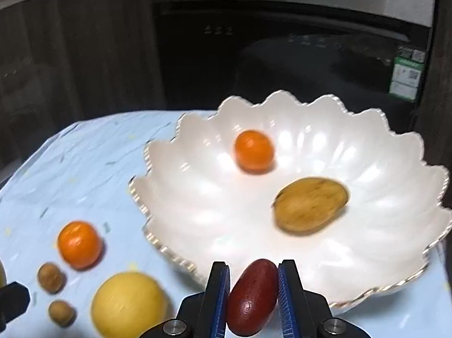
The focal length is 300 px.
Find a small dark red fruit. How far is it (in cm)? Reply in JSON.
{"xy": [251, 302], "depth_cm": 10.3}
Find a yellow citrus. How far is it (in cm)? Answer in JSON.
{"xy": [128, 307], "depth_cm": 17.4}
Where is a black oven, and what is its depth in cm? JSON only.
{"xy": [297, 50], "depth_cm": 47.2}
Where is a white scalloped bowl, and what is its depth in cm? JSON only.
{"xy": [394, 260], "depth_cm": 22.1}
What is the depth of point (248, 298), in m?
0.104
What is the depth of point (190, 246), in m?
0.241
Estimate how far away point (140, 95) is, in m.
0.723
